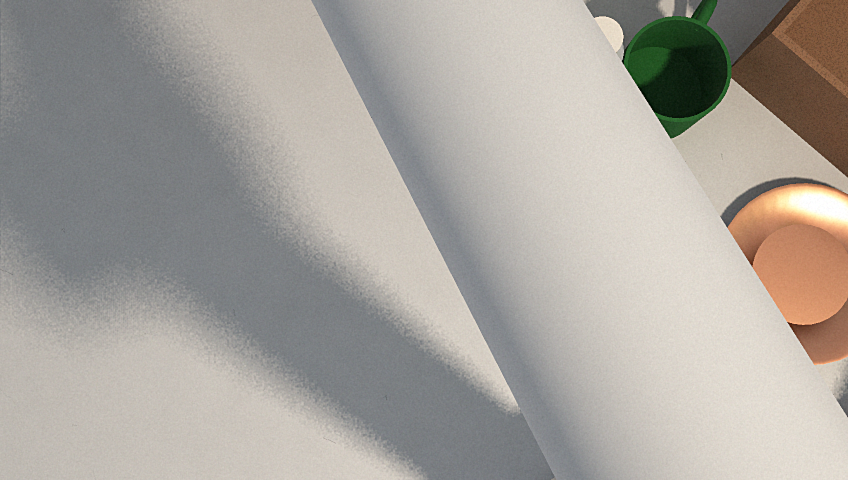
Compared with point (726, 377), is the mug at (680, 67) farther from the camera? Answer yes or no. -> Yes
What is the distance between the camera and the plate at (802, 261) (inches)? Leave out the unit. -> 35.0
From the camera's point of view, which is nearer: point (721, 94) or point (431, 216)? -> point (431, 216)
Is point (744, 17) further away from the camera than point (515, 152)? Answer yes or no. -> Yes
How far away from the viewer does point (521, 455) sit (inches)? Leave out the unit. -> 34.6
